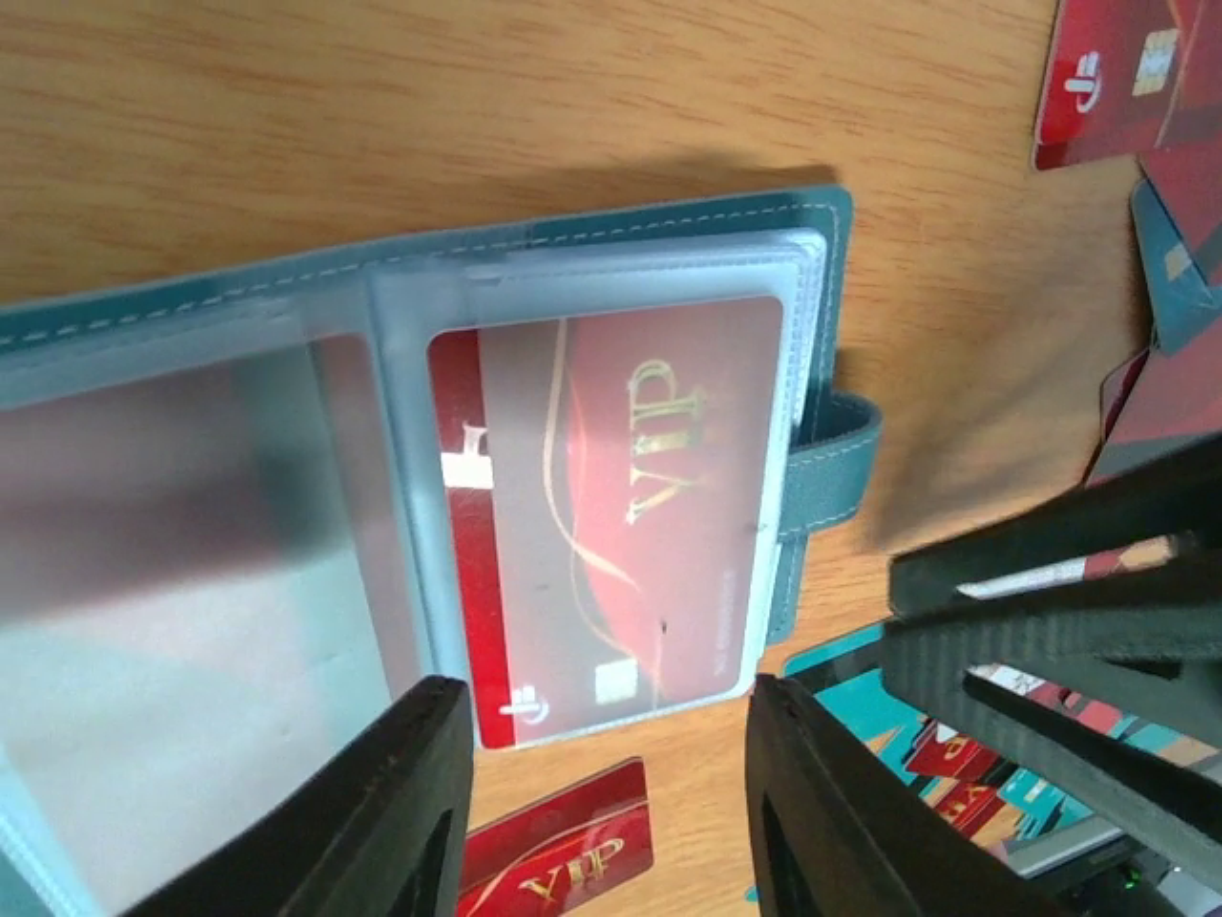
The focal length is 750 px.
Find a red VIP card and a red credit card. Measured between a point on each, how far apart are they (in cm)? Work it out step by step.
Red VIP card: at (575, 845), depth ≈ 19.3 cm
Red credit card: at (617, 428), depth ≈ 11.5 cm
Gap in the image plane ≈ 10.6 cm
Depth gap = 19.3 − 11.5 = 7.8 cm
Total distance = √(gap in the image plane² + depth gap²) = √(10.6² + 7.8²) = 13.2 cm
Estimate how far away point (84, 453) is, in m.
0.096
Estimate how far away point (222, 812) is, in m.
0.135
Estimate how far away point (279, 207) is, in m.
0.095
